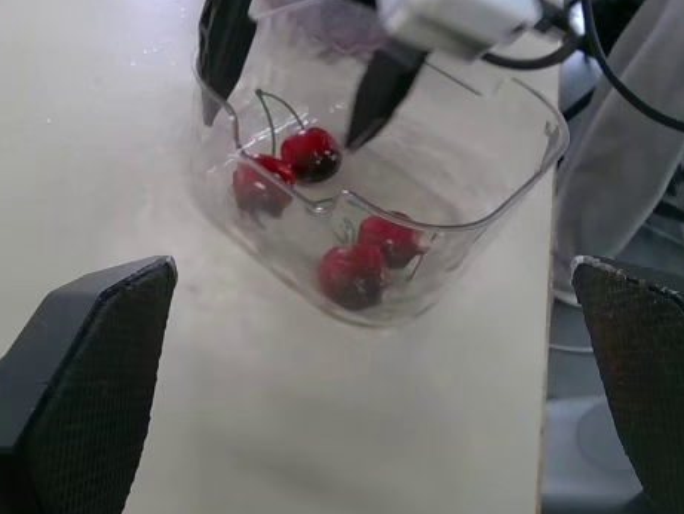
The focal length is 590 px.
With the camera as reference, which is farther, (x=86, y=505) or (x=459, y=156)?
(x=459, y=156)

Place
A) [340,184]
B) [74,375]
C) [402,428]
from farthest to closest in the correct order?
[340,184] → [402,428] → [74,375]

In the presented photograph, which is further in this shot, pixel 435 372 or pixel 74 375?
pixel 435 372

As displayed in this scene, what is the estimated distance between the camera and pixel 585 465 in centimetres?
40.1

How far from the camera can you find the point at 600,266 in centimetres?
9.5

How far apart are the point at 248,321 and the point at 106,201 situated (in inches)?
3.68

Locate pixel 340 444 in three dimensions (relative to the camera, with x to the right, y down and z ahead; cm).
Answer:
(-0.1, 7.1, 22.5)

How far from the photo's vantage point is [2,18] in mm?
349

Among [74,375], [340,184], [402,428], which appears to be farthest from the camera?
[340,184]

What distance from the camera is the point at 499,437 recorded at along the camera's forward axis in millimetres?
248

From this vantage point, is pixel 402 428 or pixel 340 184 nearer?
pixel 402 428

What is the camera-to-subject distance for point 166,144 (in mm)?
309

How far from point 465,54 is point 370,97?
0.270ft

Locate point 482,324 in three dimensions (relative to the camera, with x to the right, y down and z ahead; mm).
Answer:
(68, 33, 288)

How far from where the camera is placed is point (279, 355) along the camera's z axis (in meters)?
0.244

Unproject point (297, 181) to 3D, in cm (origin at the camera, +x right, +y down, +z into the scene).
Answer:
(-2.5, -4.1, 31.9)

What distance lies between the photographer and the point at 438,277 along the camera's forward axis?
0.297m

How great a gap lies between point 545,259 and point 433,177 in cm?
8.0

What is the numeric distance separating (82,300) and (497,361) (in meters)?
0.231

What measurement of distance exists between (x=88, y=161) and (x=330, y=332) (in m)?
0.150

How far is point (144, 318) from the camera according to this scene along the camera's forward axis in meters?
0.085

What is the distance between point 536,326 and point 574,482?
16.3 cm

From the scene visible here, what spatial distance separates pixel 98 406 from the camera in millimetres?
69
